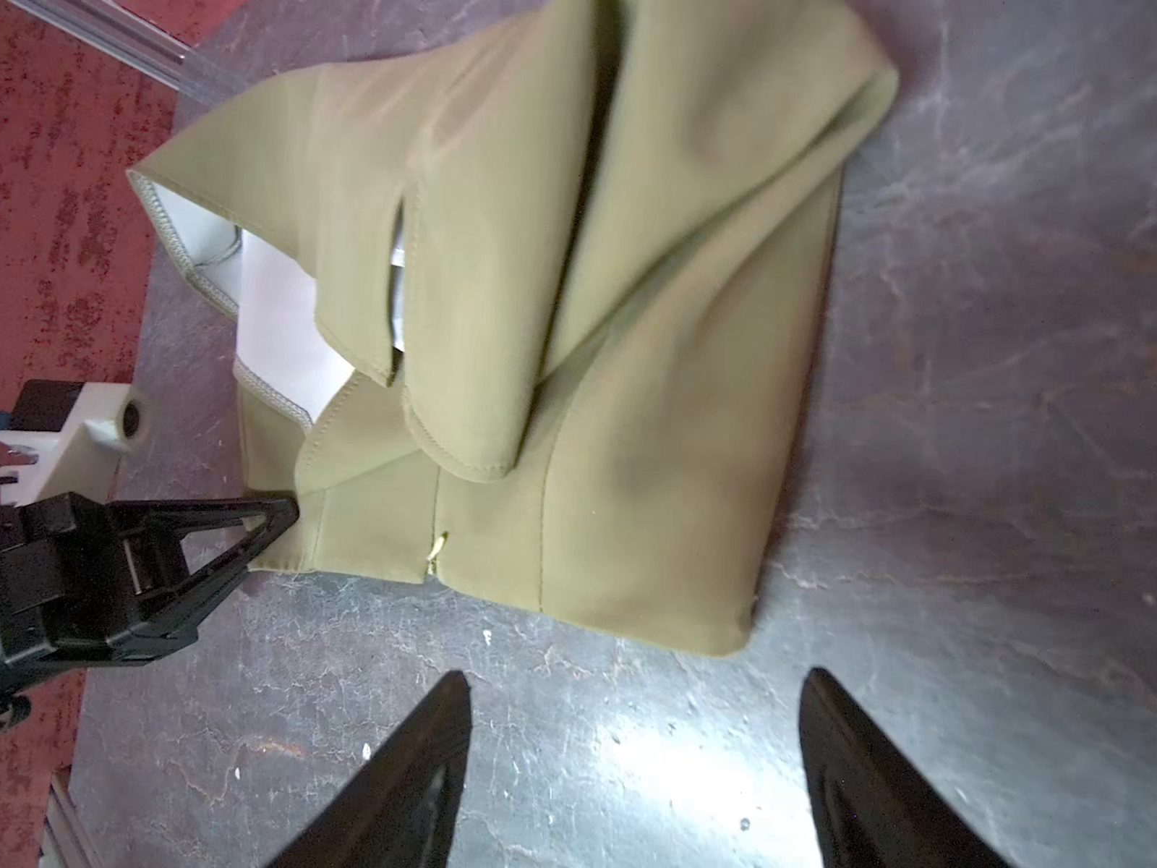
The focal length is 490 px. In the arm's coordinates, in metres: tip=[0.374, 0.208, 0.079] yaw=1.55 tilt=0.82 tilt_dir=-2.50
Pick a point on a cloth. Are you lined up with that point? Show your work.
Cloth: pixel (595, 160)
Going straight down, the gripper lands at: (744, 635)
Gap right in the picture ≈ -0.026 m
Gap up in the picture ≈ 0.128 m
Picture right, in the arm's axes = (cos(yaw), sin(yaw)) = (cos(1.55), sin(1.55)) = (0.021, 1.000)
Picture up, in the arm's axes = (-sin(yaw), cos(yaw)) = (-1.000, 0.021)
Move = gap right × picture right + gap up × picture up = -0.026 × (0.021, 1.000) + 0.128 × (-1.000, 0.021) = (-0.129, -0.023) m
Goal = tip + move = (0.374, 0.208) + (-0.129, -0.023) = (0.245, 0.185) m
Distance to move = √((-0.129)² + (-0.023)²) = 0.131 m
Lined up (within 0.02 m)? 0.131 ≥ 0.02, so no
